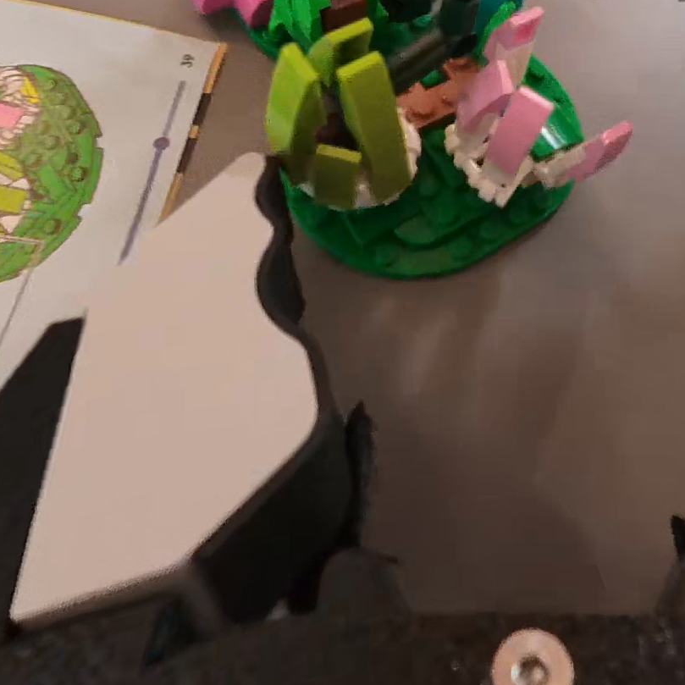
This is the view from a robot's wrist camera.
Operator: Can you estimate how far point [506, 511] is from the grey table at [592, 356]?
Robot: 39 mm or so.
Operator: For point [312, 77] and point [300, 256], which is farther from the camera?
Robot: My answer is point [300, 256].
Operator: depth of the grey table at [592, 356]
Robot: Looks like 154 mm.
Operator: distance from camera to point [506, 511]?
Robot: It's roughly 147 mm from the lens.
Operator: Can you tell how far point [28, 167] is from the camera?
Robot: Roughly 164 mm.
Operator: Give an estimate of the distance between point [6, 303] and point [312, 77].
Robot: roughly 80 mm
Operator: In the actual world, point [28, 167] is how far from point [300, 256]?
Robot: Just about 60 mm.
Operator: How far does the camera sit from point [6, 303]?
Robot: Roughly 157 mm from the viewpoint.
